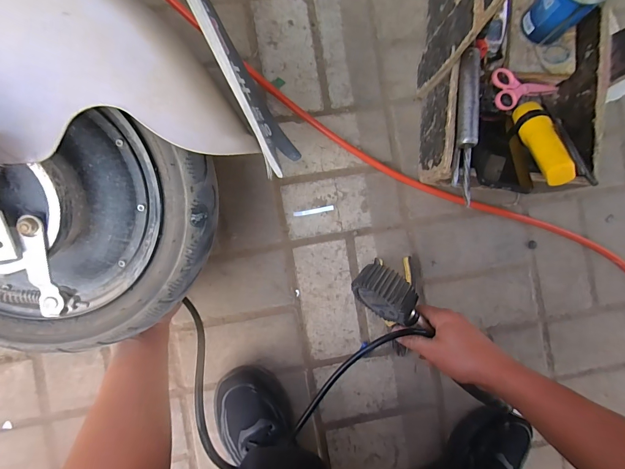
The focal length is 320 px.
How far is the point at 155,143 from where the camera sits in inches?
12.64

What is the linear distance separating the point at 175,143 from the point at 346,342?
1.268 ft

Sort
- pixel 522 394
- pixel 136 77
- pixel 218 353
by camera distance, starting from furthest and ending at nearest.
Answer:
pixel 218 353, pixel 522 394, pixel 136 77

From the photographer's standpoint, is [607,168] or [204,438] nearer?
[204,438]

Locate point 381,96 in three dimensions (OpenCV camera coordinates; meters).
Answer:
(0.112, -0.223, 0.525)

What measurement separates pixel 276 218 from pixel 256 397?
261 millimetres

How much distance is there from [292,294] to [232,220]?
151 mm

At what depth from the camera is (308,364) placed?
516 mm

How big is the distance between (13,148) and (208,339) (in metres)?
0.354

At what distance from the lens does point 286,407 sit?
1.633 feet

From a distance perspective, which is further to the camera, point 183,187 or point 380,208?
point 380,208

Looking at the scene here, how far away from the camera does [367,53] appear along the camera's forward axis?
0.527m

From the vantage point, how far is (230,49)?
1.310 ft

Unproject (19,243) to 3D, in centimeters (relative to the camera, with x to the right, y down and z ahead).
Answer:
(-25.7, 0.8, 28.5)

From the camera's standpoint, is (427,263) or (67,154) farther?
(427,263)

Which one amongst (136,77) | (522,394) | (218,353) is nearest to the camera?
(136,77)

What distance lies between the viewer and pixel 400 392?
1.711 ft

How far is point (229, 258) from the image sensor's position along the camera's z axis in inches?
19.95

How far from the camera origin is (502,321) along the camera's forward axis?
527 mm

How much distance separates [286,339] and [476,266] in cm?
33.0

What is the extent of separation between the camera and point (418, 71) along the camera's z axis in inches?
20.32

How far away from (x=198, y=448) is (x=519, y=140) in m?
0.664

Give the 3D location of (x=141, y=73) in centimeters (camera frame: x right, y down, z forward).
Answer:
(-14.4, -13.6, 27.4)
